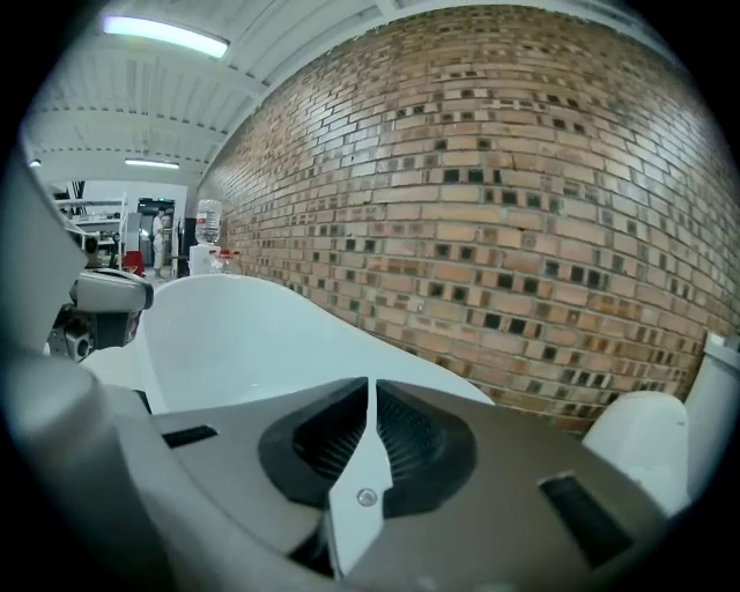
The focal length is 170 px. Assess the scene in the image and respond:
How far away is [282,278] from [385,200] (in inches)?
27.84

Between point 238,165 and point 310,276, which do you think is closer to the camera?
point 310,276

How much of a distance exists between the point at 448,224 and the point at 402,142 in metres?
0.351

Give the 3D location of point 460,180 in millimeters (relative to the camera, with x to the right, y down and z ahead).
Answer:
(265, -339, 438)

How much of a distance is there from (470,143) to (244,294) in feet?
3.729

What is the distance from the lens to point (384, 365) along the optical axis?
574 mm

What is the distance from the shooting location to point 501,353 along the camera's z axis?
440 mm

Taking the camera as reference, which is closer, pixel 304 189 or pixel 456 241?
pixel 456 241

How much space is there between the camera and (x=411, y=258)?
1.813 feet

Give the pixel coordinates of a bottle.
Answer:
(208, 220)

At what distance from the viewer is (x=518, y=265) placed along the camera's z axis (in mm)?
396

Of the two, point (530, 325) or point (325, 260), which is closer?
point (530, 325)

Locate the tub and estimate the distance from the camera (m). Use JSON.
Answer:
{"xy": [243, 337], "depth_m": 0.739}

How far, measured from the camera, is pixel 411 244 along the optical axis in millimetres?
547

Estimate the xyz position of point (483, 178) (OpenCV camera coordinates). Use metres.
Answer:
(0.324, -0.336, 0.403)

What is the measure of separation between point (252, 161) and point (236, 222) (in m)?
0.555

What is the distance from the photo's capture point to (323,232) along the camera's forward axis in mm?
732

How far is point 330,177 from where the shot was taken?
0.679 metres

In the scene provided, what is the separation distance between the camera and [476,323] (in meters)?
0.472
